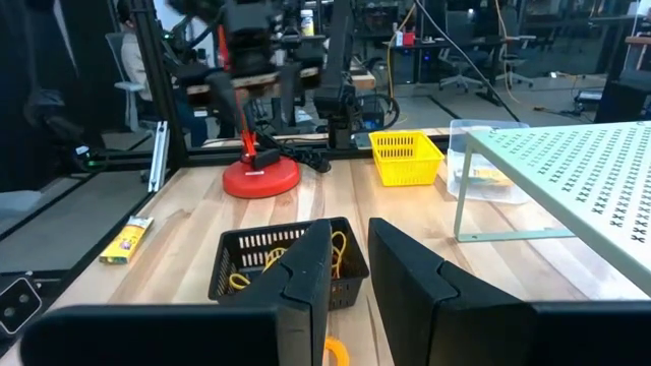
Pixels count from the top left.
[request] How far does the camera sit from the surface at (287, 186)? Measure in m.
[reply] The surface at (287, 186) sits about 0.60m away.
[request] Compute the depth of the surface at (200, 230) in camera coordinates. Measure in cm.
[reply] Depth: 51cm.
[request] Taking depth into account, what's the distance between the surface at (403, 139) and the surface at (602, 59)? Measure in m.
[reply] Roughly 4.48m in a straight line.
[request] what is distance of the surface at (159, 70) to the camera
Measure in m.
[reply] Approximately 0.65m.
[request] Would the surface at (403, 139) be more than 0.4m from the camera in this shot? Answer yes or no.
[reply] Yes
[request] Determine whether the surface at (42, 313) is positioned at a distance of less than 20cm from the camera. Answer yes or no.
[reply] No
